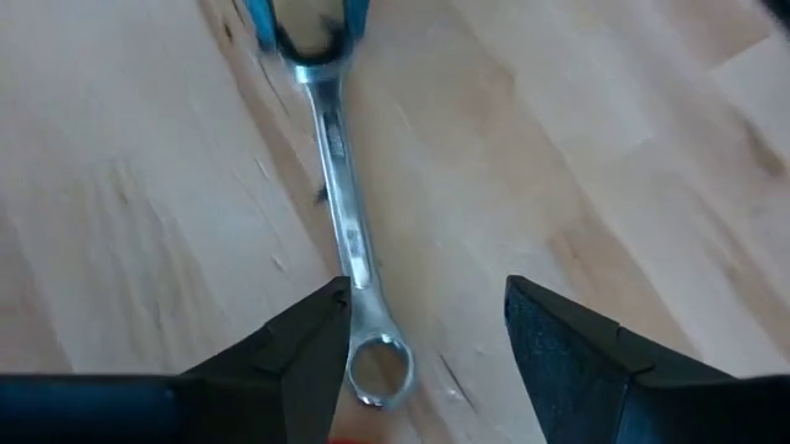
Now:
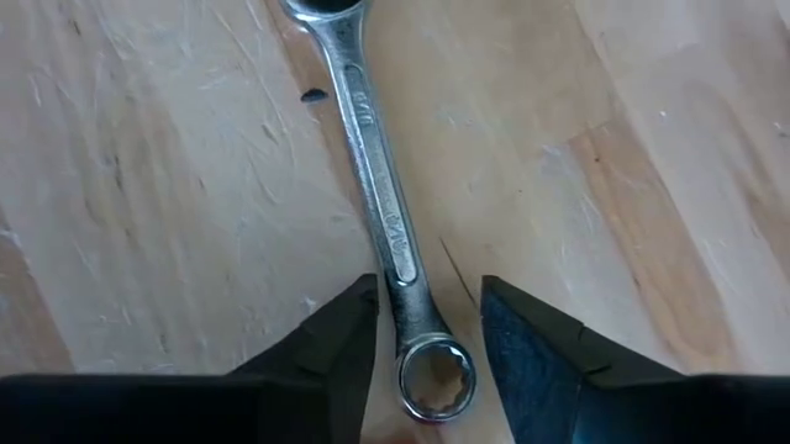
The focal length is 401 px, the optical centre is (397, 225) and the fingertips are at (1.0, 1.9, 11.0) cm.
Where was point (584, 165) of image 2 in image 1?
[562, 264]
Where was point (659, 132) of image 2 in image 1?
[630, 224]
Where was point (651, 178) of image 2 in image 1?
[629, 269]
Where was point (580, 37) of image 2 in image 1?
[546, 147]
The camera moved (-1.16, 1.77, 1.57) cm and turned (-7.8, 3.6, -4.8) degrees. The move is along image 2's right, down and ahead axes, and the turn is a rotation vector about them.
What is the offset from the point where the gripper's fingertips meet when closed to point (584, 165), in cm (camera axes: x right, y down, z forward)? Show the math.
Match in image 1: (562, 264)
Lens distortion: small
With the camera's turn undone = (562, 264) rotated by (7.8, -3.6, 4.8) degrees = (531, 221)
Disparity in y = 221 - 165 = 56 px
Pixels from centre = 221 - 225 = -4 px
Depth = (focal length * move down - pixels from centre * move ahead) / disparity = (401 * 1.77 - (-4) * 1.57) / 56 = (709.77 - (-6.28)) / 56 = 716.05 / 56 = 12.8 cm
Right of the camera = (x - centre x) * depth / focal length = (584 - 397) * 12.8 / 401 = 6.0 cm
Down from the camera = (y - centre y) * depth / focal length = (165 - 225) * 12.8 / 401 = -1.9 cm
Offset = (right, down, depth) - fingertips = (6.0, -1.9, 12.8) - (1.0, 1.9, 11.0) = (5.0, -3.8, 1.8) cm
Between the fingers? no
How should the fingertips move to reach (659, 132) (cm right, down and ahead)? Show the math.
Match in image 1: (630, 224)
Lens distortion: small
With the camera's turn undone = (630, 224) rotated by (7.8, -3.6, 4.8) degrees = (600, 188)
Disparity in x = 600 - 659 = -59 px
Pixels from centre = 600 - 397 = 203 px
Depth = (focal length * move right - pixels from centre * move ahead) / disparity = (401 * (-1.16) - 203 * 1.57) / (-59) = (-465.16 - 318.71) / (-59) = -783.87 / (-59) = 13.3 cm
Right of the camera = (x - centre x) * depth / focal length = (659 - 397) * 13.3 / 401 = 8.7 cm
Down from the camera = (y - centre y) * depth / focal length = (132 - 225) * 13.3 / 401 = -3.1 cm
Offset = (right, down, depth) - fingertips = (8.7, -3.1, 13.3) - (1.0, 1.9, 11.0) = (7.7, -5.0, 2.3) cm
Between the fingers? no
